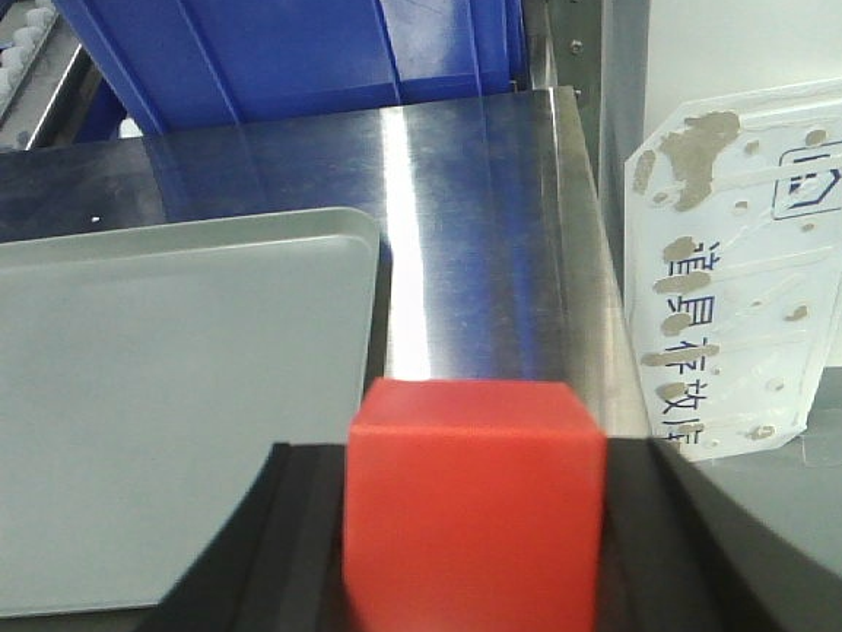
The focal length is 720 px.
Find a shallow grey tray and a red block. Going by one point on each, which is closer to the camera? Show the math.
Shallow grey tray: at (167, 351), depth ≈ 39.7 cm
Red block: at (474, 478), depth ≈ 9.3 cm
Depths: 9.3 < 39.7
Answer: red block
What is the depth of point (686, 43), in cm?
73.6
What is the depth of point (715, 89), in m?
0.77
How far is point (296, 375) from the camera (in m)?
0.37
